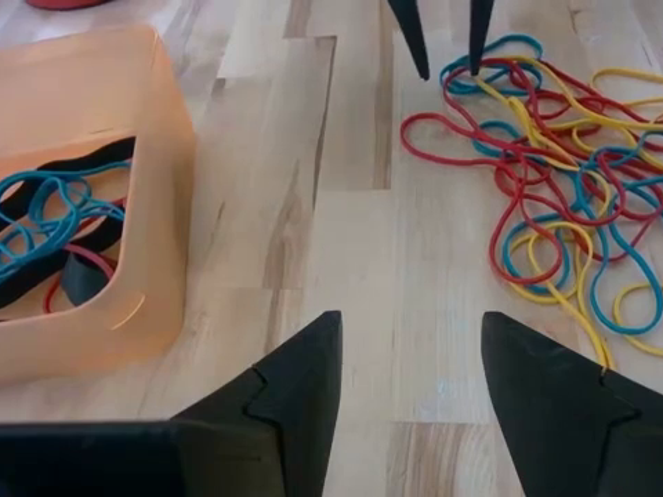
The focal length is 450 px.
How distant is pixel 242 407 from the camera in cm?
6.2

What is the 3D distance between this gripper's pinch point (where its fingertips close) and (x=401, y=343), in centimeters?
10.3

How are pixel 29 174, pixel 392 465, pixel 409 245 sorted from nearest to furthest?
pixel 392 465
pixel 409 245
pixel 29 174

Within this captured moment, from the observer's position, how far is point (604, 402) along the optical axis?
0.059 metres

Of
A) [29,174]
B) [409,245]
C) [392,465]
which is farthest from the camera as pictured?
[29,174]

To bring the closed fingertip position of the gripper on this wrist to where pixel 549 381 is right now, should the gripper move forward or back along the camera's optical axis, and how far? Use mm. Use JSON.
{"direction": "back", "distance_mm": 38}

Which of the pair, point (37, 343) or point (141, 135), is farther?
point (141, 135)

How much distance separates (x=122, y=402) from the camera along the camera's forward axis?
0.215 metres

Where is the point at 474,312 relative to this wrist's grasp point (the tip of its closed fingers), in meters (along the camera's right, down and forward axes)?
(0.048, 0.011, 0.101)

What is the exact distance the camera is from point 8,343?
180 millimetres

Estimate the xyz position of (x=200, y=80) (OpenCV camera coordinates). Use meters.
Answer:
(-0.095, -0.123, 0.339)

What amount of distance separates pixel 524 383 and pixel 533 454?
1.3 cm

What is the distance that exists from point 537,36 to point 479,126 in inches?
4.06

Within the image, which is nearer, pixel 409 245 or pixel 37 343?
pixel 37 343

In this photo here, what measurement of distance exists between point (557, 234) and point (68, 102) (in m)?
0.304

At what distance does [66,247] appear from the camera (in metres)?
0.244

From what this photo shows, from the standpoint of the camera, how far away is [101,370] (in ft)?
0.737

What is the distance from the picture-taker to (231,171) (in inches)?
11.18

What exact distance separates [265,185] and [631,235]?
0.667 feet

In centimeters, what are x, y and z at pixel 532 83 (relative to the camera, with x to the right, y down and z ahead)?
(13.2, -10.9, 28.3)

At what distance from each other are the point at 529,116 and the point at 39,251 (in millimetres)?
289

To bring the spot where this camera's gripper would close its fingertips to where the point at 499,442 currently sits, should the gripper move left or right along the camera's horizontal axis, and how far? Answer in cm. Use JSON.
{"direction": "right", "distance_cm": 4.9}

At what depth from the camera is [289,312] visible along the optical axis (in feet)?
0.740

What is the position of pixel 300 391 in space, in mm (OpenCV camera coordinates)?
(-5, 21, 67)

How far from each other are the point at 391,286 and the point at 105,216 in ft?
0.532

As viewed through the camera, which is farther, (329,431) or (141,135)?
(141,135)

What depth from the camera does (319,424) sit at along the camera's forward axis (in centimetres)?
8.0
